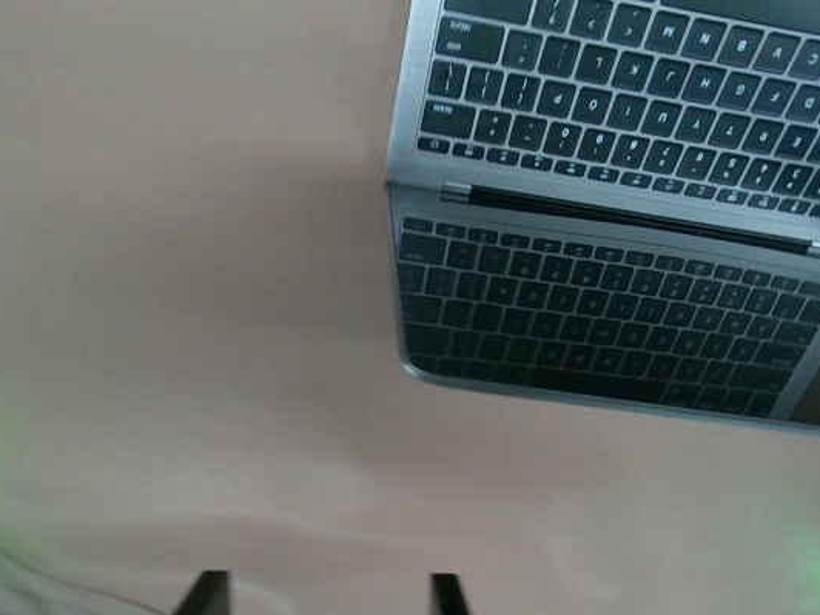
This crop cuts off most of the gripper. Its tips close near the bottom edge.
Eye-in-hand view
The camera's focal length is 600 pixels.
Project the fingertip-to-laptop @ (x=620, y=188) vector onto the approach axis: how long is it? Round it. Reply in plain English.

Along the tool axis, the laptop @ (x=620, y=188) sits beyond the tool tip by 0.18m.

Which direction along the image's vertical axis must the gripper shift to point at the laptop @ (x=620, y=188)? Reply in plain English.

For the jaws to point directly at the laptop @ (x=620, y=188), the camera frame direction is up.

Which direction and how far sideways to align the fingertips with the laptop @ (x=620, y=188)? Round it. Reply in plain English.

The left/right gap between the gripper fingers and the laptop @ (x=620, y=188) measures 0.15m to the right.

